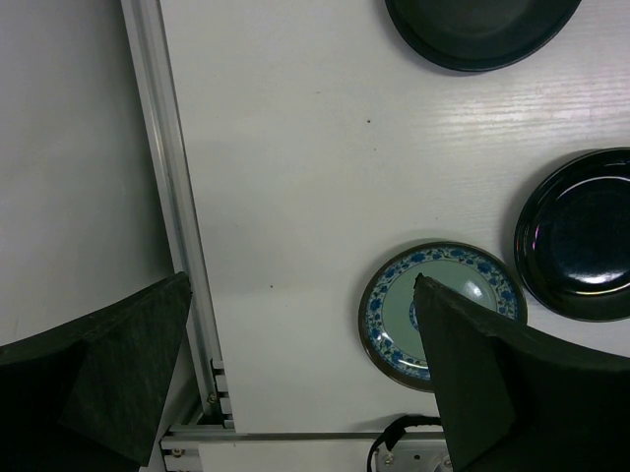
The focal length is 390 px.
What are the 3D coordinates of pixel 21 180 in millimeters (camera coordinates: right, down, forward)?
(-230, -43, 295)

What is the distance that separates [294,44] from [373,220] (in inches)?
6.49

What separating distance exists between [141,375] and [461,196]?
0.297 m

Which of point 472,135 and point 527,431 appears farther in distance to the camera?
point 472,135

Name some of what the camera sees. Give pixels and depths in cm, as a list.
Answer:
- teal plate [401,307]: 36.4 cm
- metal rail [177,216]: 40.8 cm

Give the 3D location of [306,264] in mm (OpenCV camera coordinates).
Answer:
(-11, 26, 367)

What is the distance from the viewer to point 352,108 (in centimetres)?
32.9

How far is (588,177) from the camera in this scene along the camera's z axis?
1.032ft

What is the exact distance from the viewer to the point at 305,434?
0.415 m

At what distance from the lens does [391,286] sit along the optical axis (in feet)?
1.178

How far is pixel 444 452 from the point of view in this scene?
39.3 cm

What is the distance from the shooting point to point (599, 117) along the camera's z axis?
0.310 m

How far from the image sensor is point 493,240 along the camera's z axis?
1.126 ft

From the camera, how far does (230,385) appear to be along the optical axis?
0.408 metres

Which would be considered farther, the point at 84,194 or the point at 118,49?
the point at 118,49

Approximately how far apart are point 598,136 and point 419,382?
0.874 feet

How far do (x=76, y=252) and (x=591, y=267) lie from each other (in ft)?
1.502
